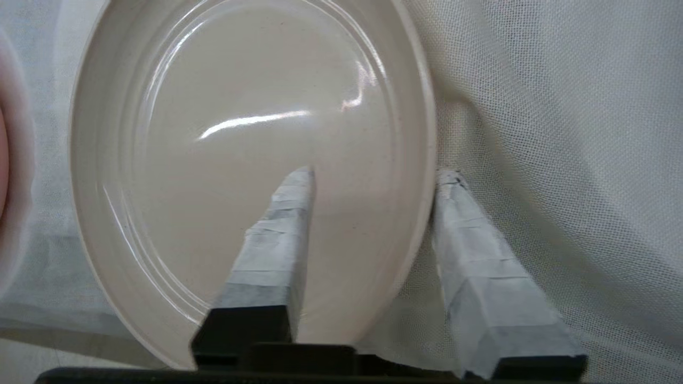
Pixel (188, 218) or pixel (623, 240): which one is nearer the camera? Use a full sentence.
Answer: For pixel (188, 218) versus pixel (623, 240), closer to the camera is pixel (623, 240).
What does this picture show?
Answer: Two gripper fingers wrapped in whitish tape straddle the rim of a shiny cream plate lying on pale woven cloth.
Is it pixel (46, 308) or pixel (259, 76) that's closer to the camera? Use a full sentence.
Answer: Weighing pixel (46, 308) against pixel (259, 76) for camera distance, the nearer is pixel (259, 76).
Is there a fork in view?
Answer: No, there isn't.
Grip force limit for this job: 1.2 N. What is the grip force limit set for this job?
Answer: 1.2 N
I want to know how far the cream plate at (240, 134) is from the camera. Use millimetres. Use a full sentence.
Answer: From where the picture was taken, the cream plate at (240, 134) is about 173 millimetres away.
